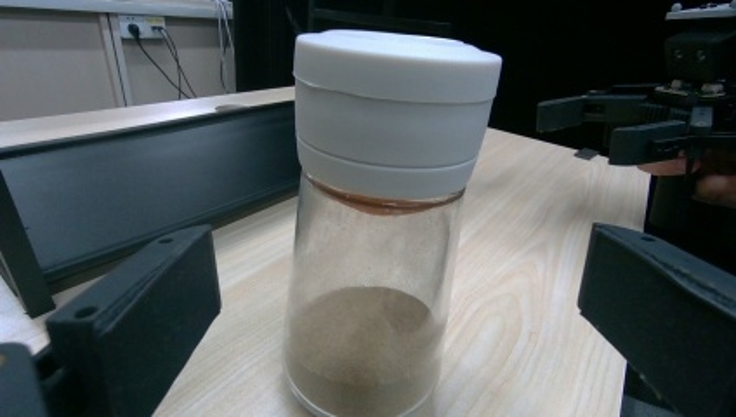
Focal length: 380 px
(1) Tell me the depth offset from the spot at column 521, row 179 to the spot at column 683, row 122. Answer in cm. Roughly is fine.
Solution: around -9 cm
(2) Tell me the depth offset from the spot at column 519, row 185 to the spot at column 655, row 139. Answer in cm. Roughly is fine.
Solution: around -8 cm
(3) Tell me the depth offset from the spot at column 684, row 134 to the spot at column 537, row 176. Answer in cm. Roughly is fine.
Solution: around 10 cm
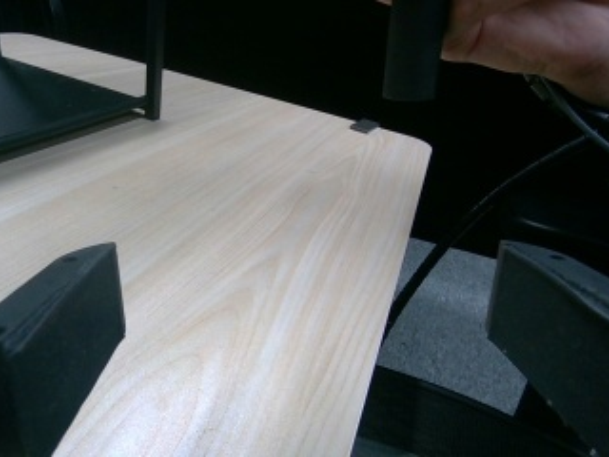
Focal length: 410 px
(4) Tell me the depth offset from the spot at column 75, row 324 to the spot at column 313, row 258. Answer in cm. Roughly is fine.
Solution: around 13 cm
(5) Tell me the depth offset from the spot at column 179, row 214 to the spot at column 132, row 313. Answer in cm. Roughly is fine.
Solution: around -7 cm
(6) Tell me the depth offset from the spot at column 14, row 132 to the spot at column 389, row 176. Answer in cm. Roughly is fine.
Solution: around 9 cm
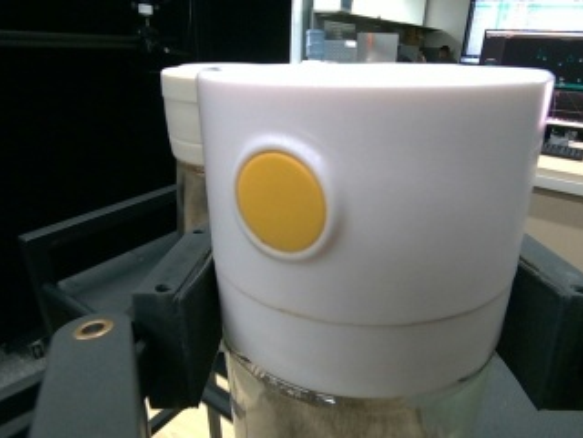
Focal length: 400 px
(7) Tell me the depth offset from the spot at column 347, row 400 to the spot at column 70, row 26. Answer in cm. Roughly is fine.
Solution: around 102 cm
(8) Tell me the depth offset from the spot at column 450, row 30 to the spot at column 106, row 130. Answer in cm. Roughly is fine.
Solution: around -346 cm
